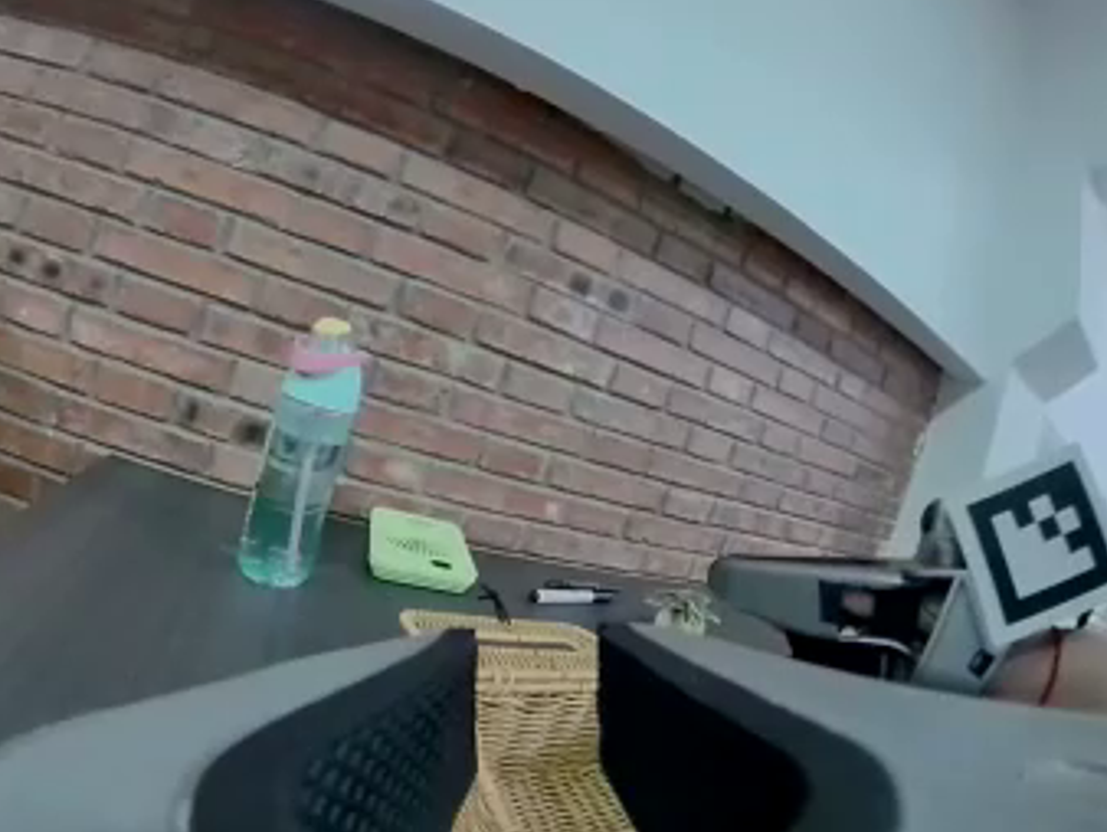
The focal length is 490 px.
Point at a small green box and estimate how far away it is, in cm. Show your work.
Position in the image: (420, 551)
Opposite edges: (373, 543), (473, 560)
Size in the image = sqrt((473 - 373)**2 + (560 - 543)**2) = 101 px
True size ~ 12.8 cm
Distance from the camera = focal length * true size / size in the image = 490 * 12.8 / 101 = 62.1 cm
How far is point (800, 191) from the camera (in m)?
0.740
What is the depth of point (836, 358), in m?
1.008
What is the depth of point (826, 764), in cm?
5.3
